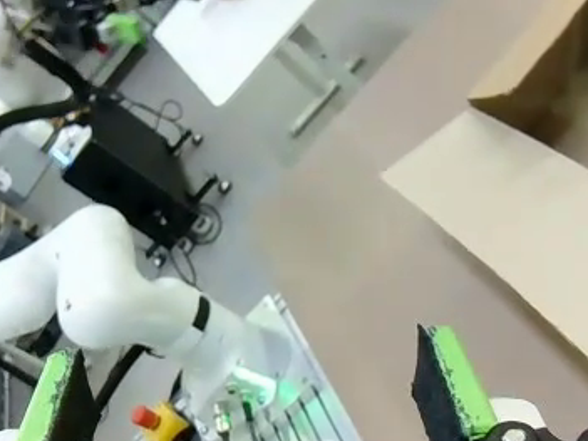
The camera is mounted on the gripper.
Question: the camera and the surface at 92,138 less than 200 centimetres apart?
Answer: No.

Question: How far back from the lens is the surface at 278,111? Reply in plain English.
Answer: Seen from the camera, the surface at 278,111 lies at a depth of 319.4 centimetres.

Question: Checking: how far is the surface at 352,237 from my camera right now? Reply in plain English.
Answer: The depth of the surface at 352,237 is 82.1 centimetres.

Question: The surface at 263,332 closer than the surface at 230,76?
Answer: Yes.

